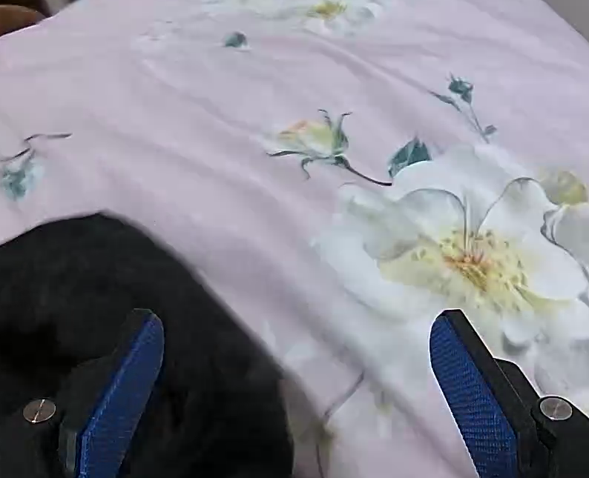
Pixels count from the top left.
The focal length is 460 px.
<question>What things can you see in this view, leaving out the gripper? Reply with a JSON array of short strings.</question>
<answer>["pink floral fabric", "black cloth-like item"]</answer>
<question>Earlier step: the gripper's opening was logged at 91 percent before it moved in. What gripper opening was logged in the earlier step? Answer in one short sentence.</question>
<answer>The gripper opening was logged at 91 percent.</answer>
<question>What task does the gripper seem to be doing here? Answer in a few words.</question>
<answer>Probably reaching for a black cloth item</answer>
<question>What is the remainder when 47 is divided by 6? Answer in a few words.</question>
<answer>The remainder is 5</answer>
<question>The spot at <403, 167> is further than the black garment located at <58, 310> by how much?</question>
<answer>~4.5 in.</answer>
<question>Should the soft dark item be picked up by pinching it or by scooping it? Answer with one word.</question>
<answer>Pinching</answer>
